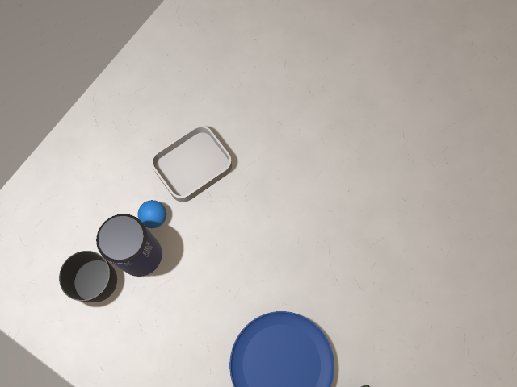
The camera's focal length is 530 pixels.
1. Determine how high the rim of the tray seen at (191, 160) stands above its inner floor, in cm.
2 cm.
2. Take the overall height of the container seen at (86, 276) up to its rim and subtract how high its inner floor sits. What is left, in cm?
5 cm.
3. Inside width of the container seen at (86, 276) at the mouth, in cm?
7 cm.
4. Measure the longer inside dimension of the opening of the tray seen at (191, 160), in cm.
10 cm.
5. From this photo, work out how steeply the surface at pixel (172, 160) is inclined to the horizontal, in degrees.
0 degrees.
